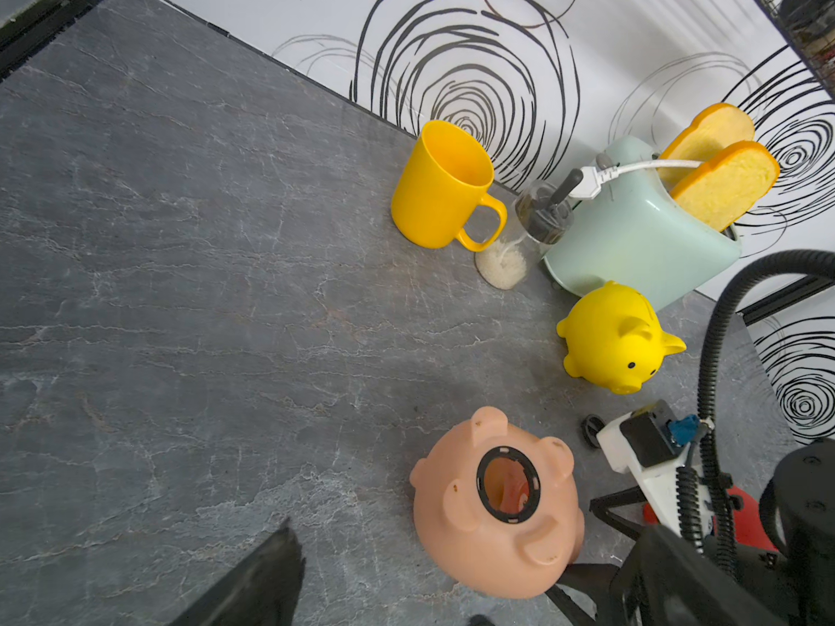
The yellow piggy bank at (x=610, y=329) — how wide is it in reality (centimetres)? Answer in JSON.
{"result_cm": 11.3}

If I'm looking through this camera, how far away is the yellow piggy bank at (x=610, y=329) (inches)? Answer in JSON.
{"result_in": 15.6}

